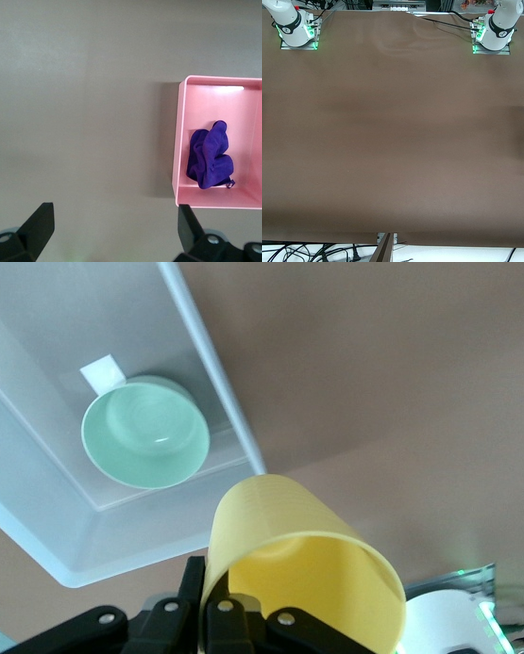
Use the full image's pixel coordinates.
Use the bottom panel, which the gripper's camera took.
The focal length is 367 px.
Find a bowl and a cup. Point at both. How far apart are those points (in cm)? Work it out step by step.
Bowl: pixel (144, 433), depth ~ 40.2 cm
Cup: pixel (304, 557), depth ~ 20.1 cm
Gap across the image ~ 15.2 cm
Depth gap = 40.2 - 20.1 = 20.1 cm
Distance = sqrt(gap across the image**2 + depth gap**2) = sqrt(15.2**2 + 20.1**2) = 25.2 cm
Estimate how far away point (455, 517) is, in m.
0.499
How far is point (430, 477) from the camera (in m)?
0.455
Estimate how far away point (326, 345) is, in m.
0.354
